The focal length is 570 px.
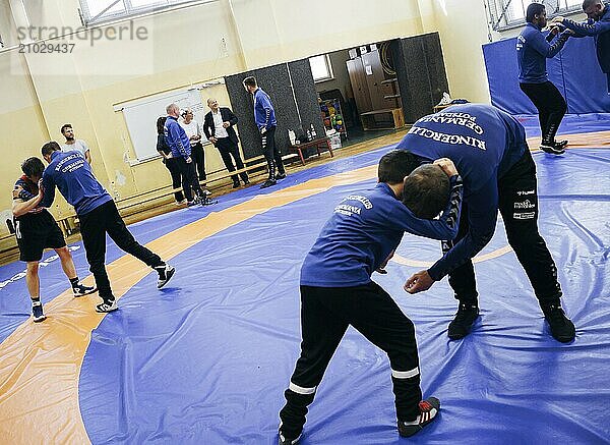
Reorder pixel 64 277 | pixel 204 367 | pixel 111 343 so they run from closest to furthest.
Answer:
pixel 204 367
pixel 111 343
pixel 64 277

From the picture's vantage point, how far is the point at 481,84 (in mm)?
12938

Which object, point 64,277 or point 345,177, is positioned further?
point 345,177

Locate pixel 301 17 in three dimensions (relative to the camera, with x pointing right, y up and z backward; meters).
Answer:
(-0.08, 4.61, -12.95)

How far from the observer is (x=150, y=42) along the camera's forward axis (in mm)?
11898

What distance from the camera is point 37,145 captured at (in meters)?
11.4

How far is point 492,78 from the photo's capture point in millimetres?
11547

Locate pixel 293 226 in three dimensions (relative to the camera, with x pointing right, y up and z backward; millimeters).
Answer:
(-140, -49, -6898)

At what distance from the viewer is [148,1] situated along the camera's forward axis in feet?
39.7

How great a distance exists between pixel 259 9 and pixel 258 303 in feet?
31.0

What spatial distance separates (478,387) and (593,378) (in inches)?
20.2

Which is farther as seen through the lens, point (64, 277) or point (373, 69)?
point (373, 69)

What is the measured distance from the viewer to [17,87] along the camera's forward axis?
36.9ft

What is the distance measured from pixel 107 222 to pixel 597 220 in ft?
13.8

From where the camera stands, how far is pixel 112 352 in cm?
449

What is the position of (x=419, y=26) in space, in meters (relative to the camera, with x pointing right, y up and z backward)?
(2.75, 4.69, -13.81)

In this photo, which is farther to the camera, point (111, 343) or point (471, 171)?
point (111, 343)

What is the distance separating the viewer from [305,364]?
263 cm

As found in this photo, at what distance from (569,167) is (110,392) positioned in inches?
199

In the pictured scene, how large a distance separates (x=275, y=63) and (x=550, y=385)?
36.1 feet

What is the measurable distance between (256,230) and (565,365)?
190 inches

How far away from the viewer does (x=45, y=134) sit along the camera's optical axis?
11.5m

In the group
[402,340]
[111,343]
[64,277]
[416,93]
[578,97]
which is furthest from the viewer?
[416,93]
